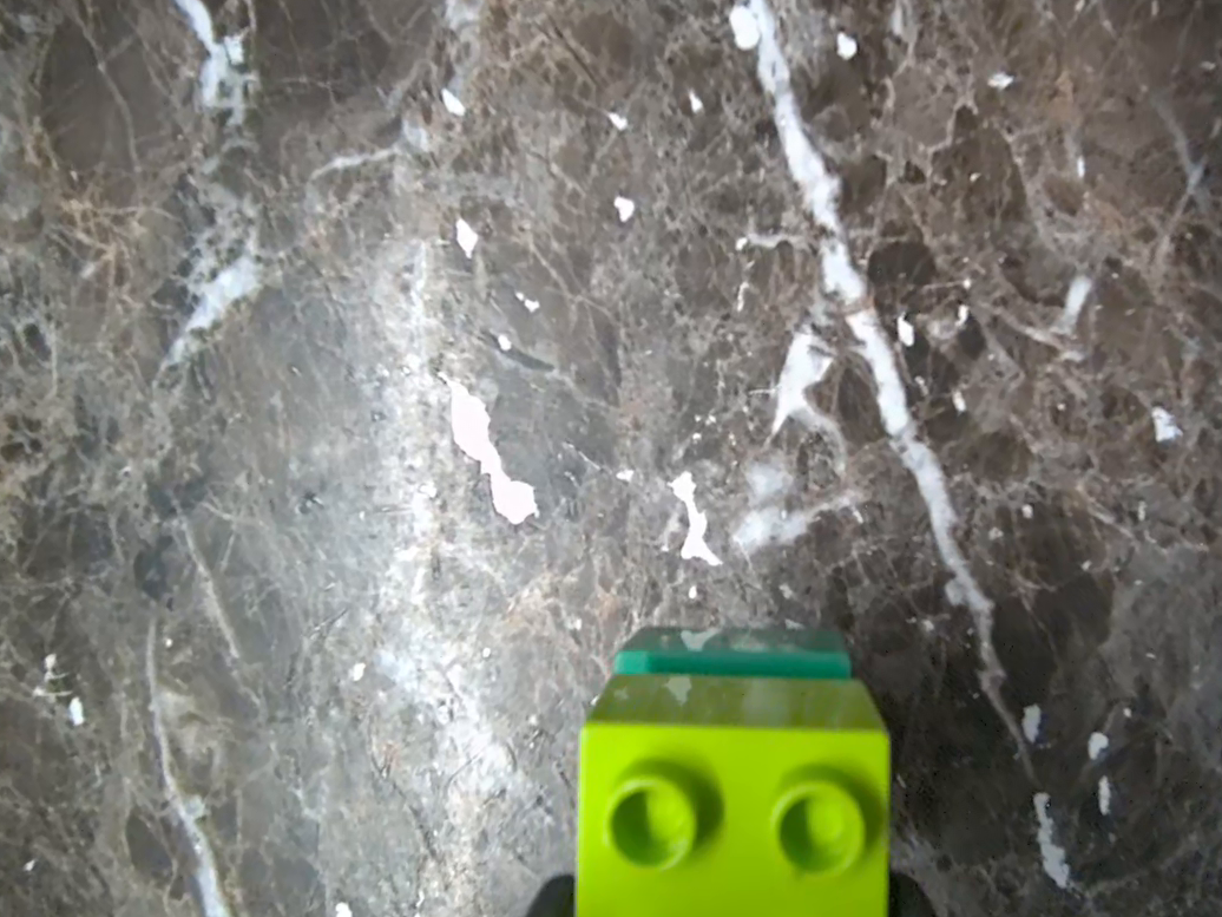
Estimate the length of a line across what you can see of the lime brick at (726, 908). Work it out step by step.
Actual size: about 3.0 cm
Edges: (576, 906), (886, 912)
Size in pixels = sqrt((886 - 576)^2 + (912 - 906)^2) = 310 px
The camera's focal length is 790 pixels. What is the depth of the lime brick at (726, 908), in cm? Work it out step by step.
Distance = focal length * actual size / size in pixels = 790 * 3.0 / 310 = 7.6 cm
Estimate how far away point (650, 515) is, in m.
0.163
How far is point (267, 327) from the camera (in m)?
0.169
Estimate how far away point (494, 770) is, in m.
0.166
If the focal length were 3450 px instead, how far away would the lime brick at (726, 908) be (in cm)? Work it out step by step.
Distance = focal length * actual size / size in pixels = 3450 * 3.0 / 310 = 33.4 cm
